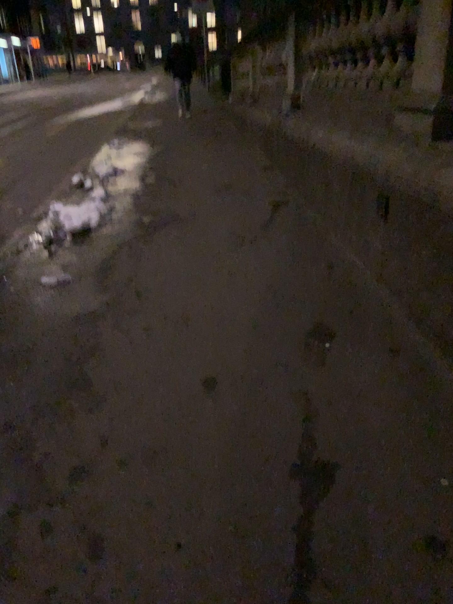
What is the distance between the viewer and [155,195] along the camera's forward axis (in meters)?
4.58

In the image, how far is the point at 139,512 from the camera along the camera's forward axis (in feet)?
5.16

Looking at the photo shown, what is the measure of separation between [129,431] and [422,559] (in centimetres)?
107

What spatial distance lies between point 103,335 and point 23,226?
6.42ft

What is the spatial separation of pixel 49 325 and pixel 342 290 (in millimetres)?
1623

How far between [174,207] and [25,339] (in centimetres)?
204

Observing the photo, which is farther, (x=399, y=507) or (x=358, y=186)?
(x=358, y=186)

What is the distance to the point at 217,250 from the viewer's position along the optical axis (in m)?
3.48

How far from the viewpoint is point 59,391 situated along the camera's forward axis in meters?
2.18

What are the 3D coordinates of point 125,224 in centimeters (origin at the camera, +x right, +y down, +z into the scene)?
(-79, -56, 394)

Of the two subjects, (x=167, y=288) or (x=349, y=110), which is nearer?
(x=167, y=288)

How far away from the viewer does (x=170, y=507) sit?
5.19ft

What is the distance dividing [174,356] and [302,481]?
3.05 ft

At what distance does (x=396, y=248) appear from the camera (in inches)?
93.5

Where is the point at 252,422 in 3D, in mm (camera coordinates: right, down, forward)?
(102, 481, 1896)

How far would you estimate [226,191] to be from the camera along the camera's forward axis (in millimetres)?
4547

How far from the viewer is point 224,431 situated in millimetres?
1861

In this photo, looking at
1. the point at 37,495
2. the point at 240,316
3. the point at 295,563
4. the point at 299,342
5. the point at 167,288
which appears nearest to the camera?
the point at 295,563

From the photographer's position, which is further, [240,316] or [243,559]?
[240,316]

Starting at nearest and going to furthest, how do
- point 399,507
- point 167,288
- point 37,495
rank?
point 399,507
point 37,495
point 167,288

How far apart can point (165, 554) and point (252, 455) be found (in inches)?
18.0

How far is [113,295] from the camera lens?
293 centimetres

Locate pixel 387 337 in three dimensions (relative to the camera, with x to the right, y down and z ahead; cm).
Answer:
(77, 20, 238)
